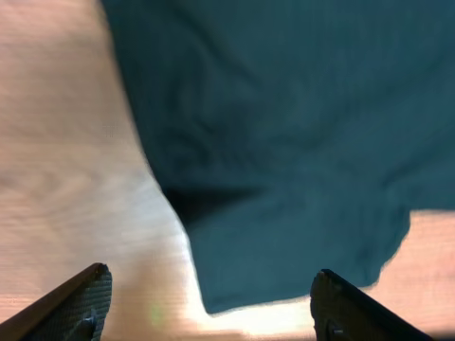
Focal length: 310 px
What would it take, sideways and vertically, for the arm to point at the cloth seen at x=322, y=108? Reply in plain English.

Shift it 7.4 centimeters to the right and 1.9 centimeters up.

Would the gripper still be short of the cloth after advancing 20 centimeters in the direction it points? True or false?

false

